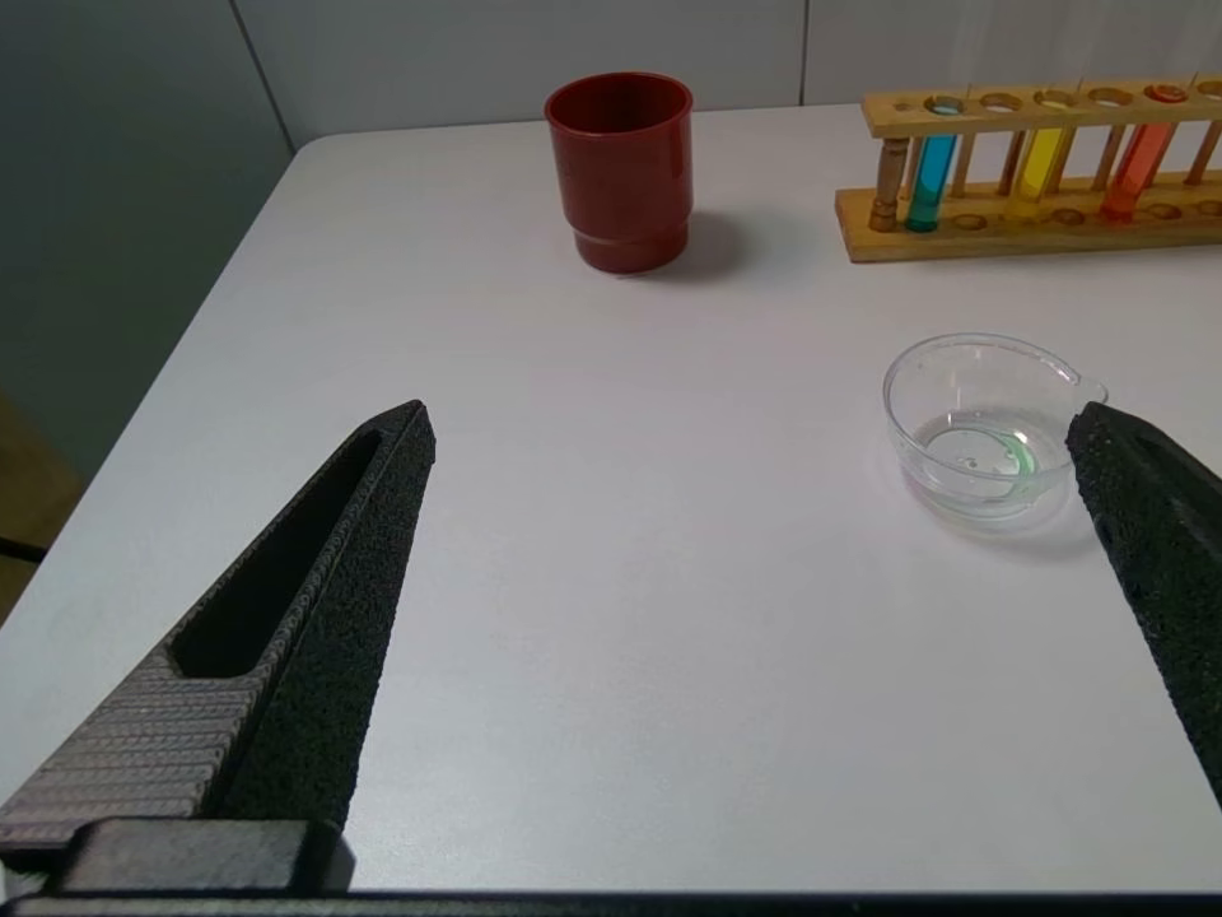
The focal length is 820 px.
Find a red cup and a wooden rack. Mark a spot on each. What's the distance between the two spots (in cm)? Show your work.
Red cup: pixel (621, 142), depth ≈ 42.7 cm
Wooden rack: pixel (1193, 212), depth ≈ 48.2 cm
Offset in the image plane ≈ 33.4 cm
Depth offset = 48.2 - 42.7 = 5.5 cm
Distance = √(offset in the image plane² + depth offset²) = √(33.4² + 5.5²) = 33.8 cm
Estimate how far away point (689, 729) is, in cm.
29.8
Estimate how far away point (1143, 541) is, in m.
0.10
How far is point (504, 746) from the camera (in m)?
0.30
